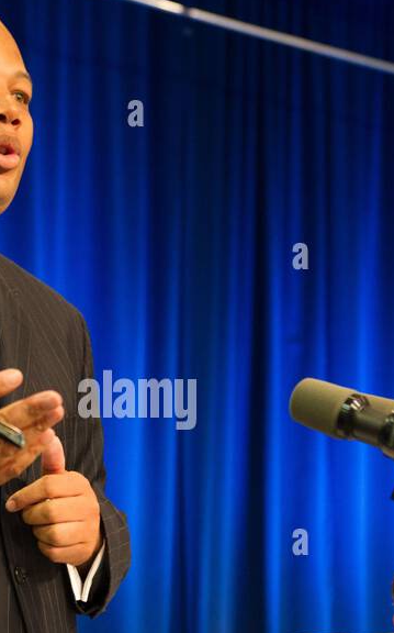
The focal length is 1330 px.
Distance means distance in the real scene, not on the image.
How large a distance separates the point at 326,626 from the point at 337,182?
6.51 feet

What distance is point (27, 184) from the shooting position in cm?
520

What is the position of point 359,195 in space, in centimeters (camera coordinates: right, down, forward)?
(74, -55, 620)

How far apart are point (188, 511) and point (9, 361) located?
3.72 meters

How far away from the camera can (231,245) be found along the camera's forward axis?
5704 mm

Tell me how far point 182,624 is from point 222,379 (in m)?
1.02

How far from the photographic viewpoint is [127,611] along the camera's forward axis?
508cm

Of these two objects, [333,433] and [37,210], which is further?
[37,210]

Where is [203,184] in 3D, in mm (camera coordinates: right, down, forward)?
(26, -552, 5709)

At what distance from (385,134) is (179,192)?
1268 mm

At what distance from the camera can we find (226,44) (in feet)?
19.3

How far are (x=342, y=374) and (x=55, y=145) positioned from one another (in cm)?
164

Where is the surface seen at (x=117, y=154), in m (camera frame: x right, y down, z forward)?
(-0.32, -0.65, 5.44)

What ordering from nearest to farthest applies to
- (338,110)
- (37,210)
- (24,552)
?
(24,552)
(37,210)
(338,110)

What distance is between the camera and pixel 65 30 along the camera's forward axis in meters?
5.41

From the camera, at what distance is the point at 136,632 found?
16.7ft

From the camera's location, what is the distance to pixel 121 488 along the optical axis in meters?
5.16

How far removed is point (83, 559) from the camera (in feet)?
5.15

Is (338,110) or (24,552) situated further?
(338,110)

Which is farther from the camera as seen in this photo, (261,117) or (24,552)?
(261,117)

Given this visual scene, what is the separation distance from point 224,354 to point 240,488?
56cm

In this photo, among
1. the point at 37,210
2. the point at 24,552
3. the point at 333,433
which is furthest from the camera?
the point at 37,210

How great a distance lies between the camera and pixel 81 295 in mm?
5259
